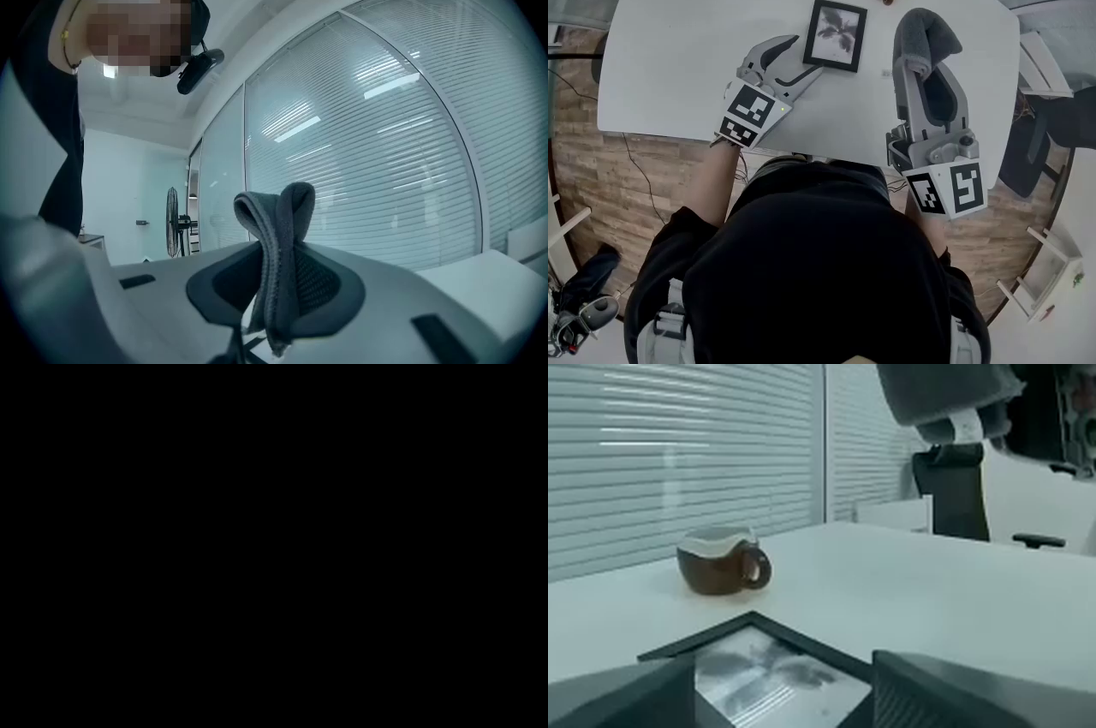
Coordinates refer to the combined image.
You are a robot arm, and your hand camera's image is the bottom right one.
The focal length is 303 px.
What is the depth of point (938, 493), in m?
1.15
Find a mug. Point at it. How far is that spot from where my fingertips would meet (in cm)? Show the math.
Where the fingertips would meet: pixel (799, 644), depth: about 11.0 cm
Mug: pixel (721, 565), depth: about 33.7 cm
Forward = object depth - fingertip depth = 33.7 - 11.0 = 22.7 cm
Right of the fingertips: about -7.3 cm
Down from the fingertips: about 1.6 cm
Straight-line distance = sqrt(forward^2 + right^2 + down^2) = sqrt(22.7^2 + (-7.3)^2 + 1.6^2) = 23.9 cm
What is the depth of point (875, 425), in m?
0.95
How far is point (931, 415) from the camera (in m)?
0.16
